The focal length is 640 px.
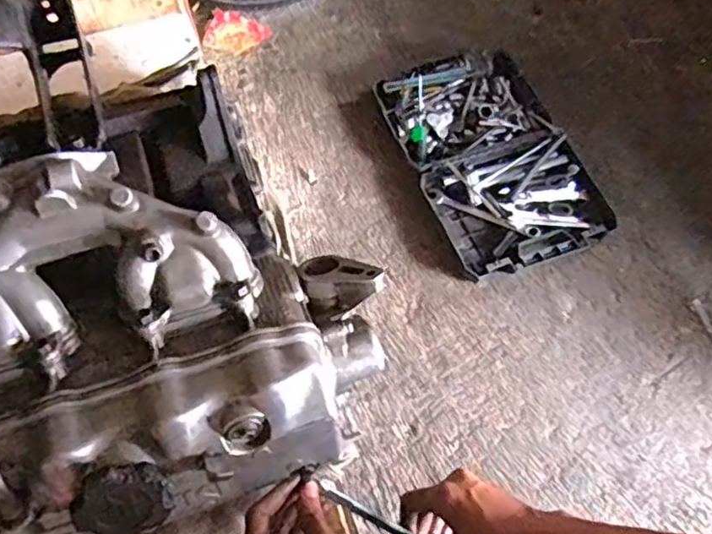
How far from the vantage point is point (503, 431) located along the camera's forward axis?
54.71 inches

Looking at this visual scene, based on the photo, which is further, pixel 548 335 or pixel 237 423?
pixel 548 335

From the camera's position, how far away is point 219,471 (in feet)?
1.46

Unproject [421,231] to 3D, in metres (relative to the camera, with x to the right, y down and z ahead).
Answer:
(0.161, -0.088, 1.575)

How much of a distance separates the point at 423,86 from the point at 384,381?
78.5 centimetres

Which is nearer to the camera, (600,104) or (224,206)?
(224,206)

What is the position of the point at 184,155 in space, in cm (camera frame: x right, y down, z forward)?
(-16.9, -11.0, 63.4)

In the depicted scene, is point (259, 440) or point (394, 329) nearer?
point (259, 440)

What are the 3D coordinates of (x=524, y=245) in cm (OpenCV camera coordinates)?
(40.2, -5.2, 153.5)

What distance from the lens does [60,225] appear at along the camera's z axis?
46.9 centimetres

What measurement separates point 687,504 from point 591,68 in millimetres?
1104

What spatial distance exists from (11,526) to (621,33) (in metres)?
1.88

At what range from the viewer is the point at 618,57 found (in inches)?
69.06

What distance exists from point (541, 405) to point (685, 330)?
1.296ft

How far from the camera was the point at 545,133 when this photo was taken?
1.64 m

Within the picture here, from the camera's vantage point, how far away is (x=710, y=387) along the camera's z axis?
4.669 feet

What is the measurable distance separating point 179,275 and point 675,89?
168.3cm

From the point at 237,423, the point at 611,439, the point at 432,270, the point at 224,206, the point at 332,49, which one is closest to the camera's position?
the point at 237,423

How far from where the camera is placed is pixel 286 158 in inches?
65.54

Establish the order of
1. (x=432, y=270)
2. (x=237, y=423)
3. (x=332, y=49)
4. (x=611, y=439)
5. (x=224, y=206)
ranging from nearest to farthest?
1. (x=237, y=423)
2. (x=224, y=206)
3. (x=611, y=439)
4. (x=432, y=270)
5. (x=332, y=49)

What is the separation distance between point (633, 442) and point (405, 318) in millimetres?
551

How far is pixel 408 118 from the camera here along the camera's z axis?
1.67 metres

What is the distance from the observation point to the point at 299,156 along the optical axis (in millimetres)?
1672
